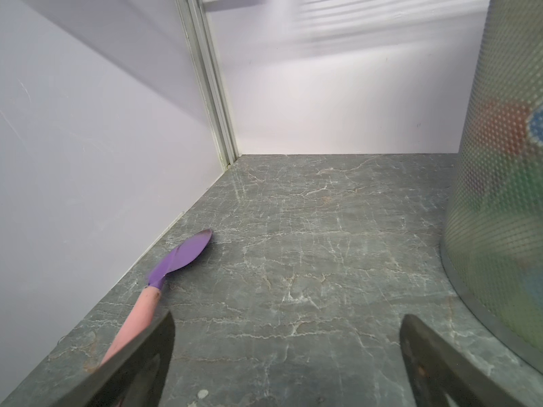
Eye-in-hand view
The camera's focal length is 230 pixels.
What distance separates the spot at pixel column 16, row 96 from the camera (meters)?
I'd estimate 0.235 meters.
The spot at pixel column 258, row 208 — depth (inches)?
About 14.0 inches from the camera.
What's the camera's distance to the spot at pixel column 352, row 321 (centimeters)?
Approximately 19.7 centimeters.
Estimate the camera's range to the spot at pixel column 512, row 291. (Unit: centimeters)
The camera is 14.8 centimeters from the spot at pixel column 512, row 291.
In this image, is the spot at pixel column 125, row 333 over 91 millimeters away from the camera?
yes
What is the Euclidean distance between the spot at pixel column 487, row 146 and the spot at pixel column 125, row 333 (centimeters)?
About 30.1 centimeters.
